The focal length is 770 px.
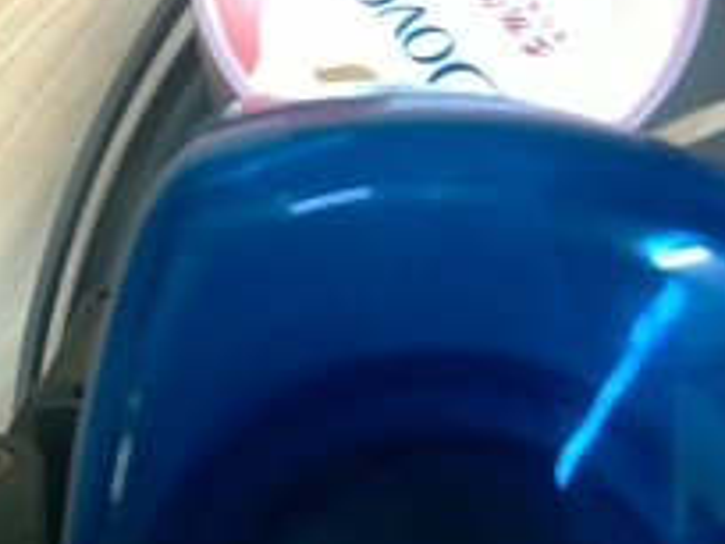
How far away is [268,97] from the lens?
0.456ft

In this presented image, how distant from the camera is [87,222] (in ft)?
0.648

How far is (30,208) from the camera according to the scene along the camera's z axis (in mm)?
200

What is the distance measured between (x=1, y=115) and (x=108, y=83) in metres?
0.031

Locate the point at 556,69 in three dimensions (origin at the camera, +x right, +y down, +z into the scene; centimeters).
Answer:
(3.4, -3.6, 14.9)

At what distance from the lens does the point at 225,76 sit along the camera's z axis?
139mm

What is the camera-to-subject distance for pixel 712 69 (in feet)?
0.762

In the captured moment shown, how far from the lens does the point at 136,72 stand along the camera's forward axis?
0.208 m

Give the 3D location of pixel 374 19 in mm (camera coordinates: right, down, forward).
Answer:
(2, -46, 145)

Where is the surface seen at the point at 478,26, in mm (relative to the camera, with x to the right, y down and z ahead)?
(20, -44, 148)

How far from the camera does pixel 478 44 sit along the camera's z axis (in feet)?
0.483

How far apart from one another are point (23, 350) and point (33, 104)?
69 millimetres

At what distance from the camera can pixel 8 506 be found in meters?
0.063

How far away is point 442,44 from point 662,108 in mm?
105

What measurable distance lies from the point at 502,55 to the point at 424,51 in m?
0.014

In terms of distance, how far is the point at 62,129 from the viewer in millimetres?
205
